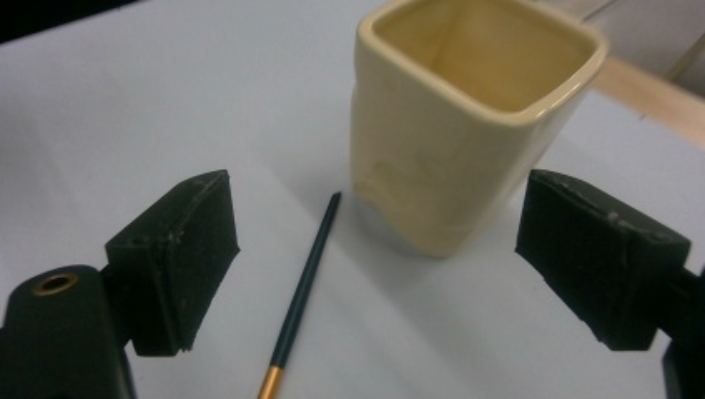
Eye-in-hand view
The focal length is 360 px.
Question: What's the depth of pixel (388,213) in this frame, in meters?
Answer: about 0.205 m

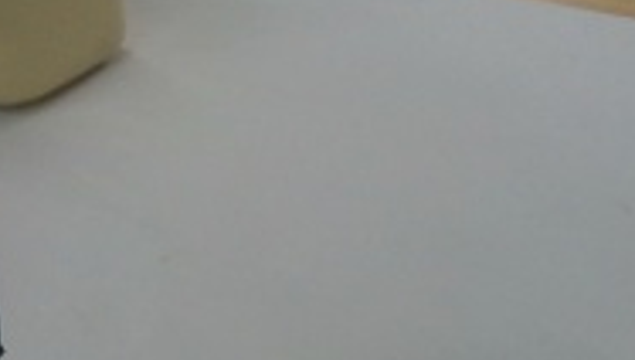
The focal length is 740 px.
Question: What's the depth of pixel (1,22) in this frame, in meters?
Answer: about 0.295 m

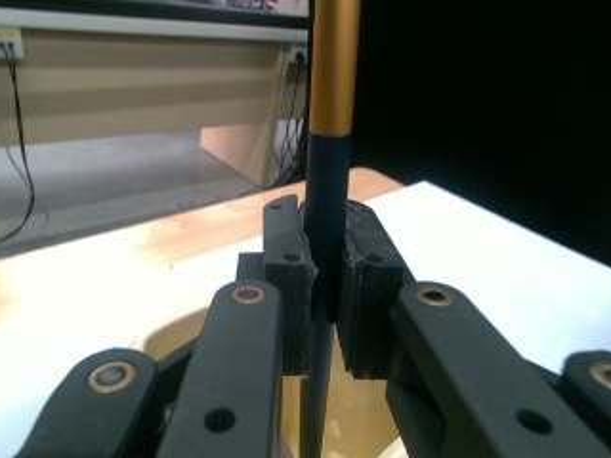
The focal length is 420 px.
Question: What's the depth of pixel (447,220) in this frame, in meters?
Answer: about 0.503 m

